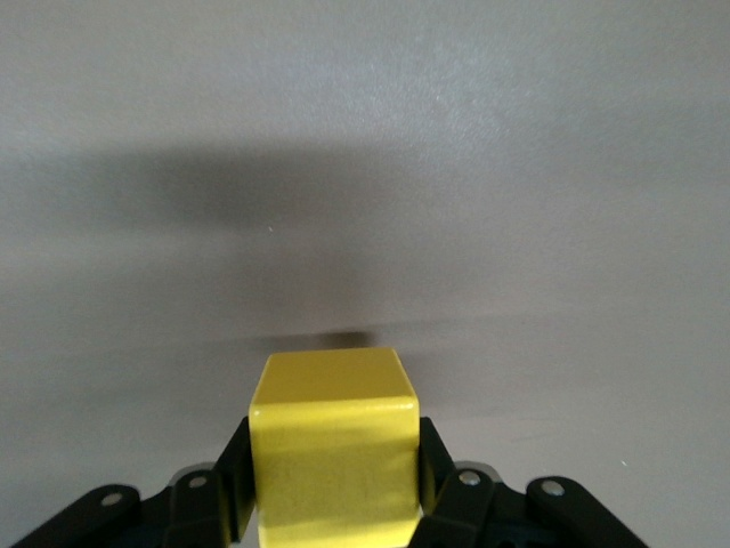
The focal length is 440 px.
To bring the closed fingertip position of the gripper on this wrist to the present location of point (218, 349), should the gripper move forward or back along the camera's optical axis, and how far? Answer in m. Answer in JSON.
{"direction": "forward", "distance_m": 0.026}

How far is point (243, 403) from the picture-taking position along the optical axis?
19.8 cm

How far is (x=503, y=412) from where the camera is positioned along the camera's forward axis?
0.208 meters

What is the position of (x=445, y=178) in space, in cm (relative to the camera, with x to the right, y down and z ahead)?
(3.1, -3.9, 17.6)

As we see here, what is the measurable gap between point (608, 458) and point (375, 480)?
15.3cm

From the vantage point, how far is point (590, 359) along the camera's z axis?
0.204m

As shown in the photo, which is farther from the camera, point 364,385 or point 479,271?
point 479,271

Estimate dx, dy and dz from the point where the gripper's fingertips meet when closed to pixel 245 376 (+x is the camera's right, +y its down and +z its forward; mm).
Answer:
(-43, -16, 30)

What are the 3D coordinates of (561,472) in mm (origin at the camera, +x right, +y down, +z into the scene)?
(98, 99, 221)

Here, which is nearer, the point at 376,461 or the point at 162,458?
the point at 376,461

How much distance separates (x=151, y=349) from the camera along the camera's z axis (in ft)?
0.616

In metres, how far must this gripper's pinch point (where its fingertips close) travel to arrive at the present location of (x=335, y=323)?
0.047

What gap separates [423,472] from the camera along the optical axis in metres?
0.130

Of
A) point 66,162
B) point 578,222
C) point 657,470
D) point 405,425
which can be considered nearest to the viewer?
point 405,425

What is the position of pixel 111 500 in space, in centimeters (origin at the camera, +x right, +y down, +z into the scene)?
(-6.2, 5.4, 10.5)

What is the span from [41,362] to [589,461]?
259mm

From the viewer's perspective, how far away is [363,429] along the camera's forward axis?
12.7 centimetres

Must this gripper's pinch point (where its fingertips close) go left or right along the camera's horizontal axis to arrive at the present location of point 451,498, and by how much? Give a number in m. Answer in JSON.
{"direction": "right", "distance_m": 0.031}

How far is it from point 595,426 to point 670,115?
0.471 feet

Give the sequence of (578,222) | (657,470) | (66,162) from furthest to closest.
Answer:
(657,470) → (578,222) → (66,162)

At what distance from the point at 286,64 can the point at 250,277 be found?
0.083 metres

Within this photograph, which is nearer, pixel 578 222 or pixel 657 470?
pixel 578 222

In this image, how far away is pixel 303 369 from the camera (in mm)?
153

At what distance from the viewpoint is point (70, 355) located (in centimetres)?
18.6

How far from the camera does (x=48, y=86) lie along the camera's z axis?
0.157m

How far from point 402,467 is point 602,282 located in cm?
12.5

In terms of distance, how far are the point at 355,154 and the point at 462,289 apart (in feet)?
0.237
